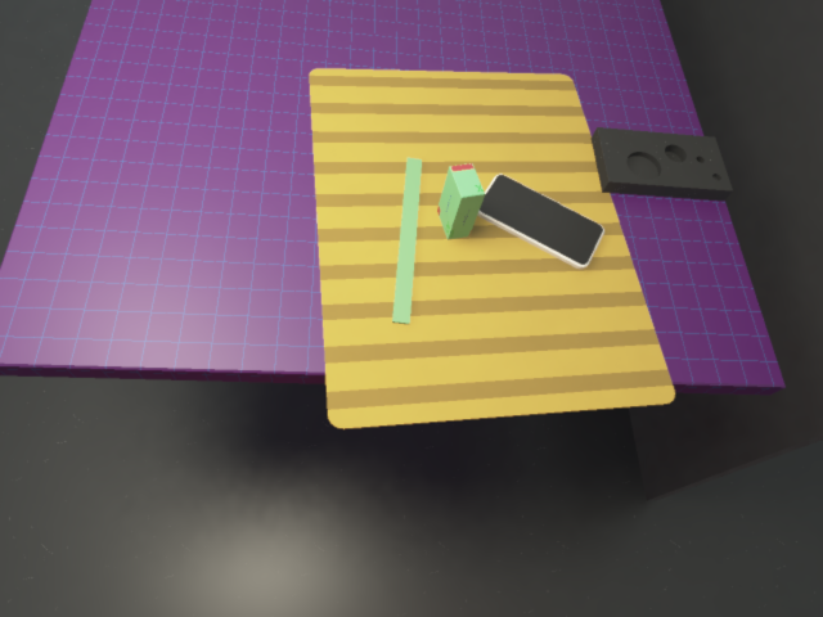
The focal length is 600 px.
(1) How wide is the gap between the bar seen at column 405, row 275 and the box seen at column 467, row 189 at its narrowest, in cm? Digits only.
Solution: 2
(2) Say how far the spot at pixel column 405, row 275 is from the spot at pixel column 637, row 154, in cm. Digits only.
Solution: 35
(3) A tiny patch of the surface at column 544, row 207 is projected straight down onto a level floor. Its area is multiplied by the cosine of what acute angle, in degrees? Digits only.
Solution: 0
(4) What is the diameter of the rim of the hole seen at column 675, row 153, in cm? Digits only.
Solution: 3
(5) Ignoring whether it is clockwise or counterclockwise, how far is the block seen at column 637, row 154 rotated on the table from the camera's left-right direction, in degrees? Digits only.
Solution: 1
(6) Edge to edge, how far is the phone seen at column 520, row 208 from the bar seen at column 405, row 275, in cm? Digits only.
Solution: 7
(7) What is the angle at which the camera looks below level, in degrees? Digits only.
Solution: 61
